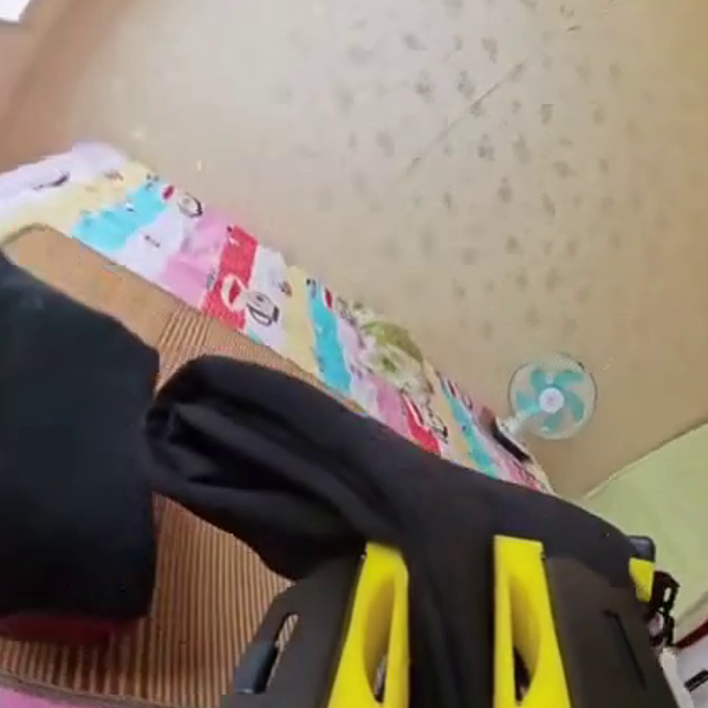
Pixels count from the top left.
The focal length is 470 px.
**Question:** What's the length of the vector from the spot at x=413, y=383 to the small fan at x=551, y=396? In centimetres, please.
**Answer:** 67.2 centimetres

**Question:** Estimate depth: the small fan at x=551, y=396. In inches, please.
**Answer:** 77.9 inches

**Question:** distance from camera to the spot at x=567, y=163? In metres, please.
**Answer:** 1.874 metres

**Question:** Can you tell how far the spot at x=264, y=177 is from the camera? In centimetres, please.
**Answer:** 181.0 centimetres

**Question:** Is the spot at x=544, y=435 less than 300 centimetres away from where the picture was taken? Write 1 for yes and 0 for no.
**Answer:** 1

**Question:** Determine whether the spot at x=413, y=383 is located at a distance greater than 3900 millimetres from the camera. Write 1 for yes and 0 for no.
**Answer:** 0

